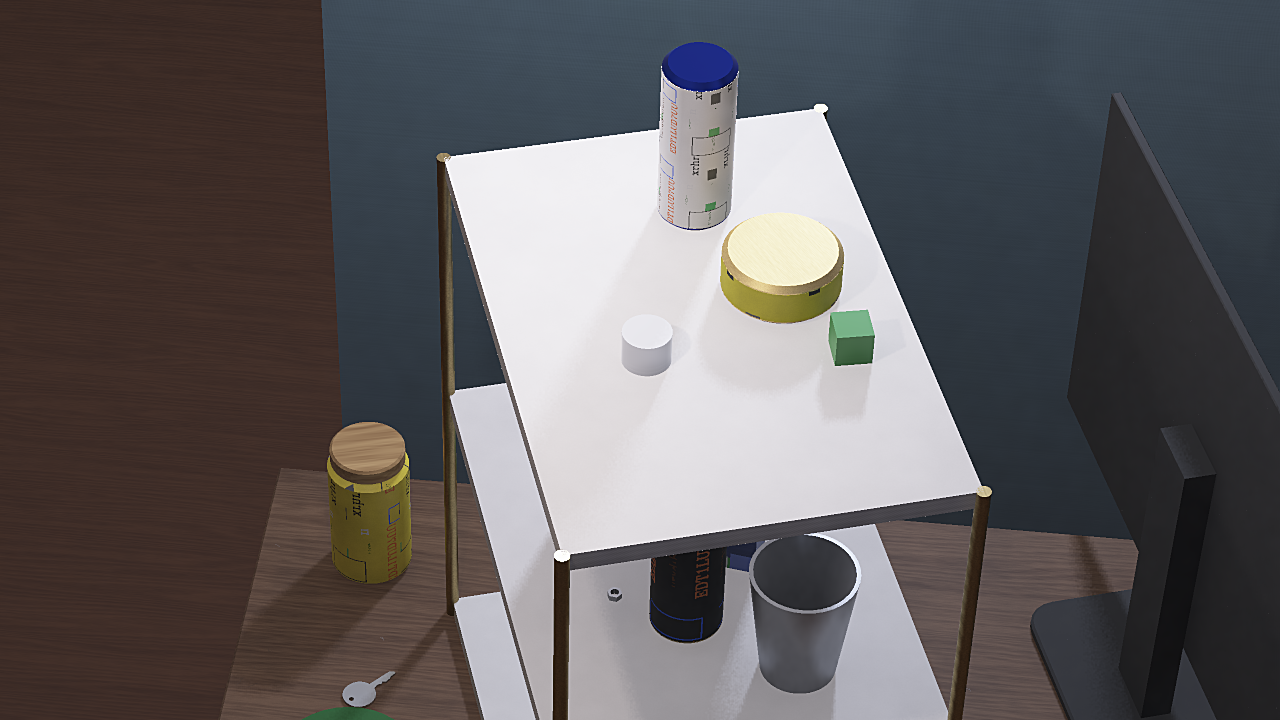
> Estimate the camera's range to pixel (641,174). [feet] Roughly is fine. Digits only.
8
> In this picture, how far from the camera is the can near (697,135) (feet)? Roughly is fine. Digits only.
8
> i need the depth for the cup near (802,608)
[feet] Roughly is fine. Digits only.
8
> How far does the block near (851,337) lie from the point of view of this shot (feet)? Roughly is fine. Digits only.
8
> What distance is pixel (555,394) from the camera at (feet)? Roughly is fine. Digits only.
8
> How far is pixel (171,671) from me, looking through this camera (feet)? Roughly is fine. Digits only.
12
> Which is nearer in depth, pixel (606,355) or pixel (1007,647)?
pixel (606,355)
> How distant is the cup near (802,608) from the can near (697,135) (feet)? Roughly is fine. Digits only.
1
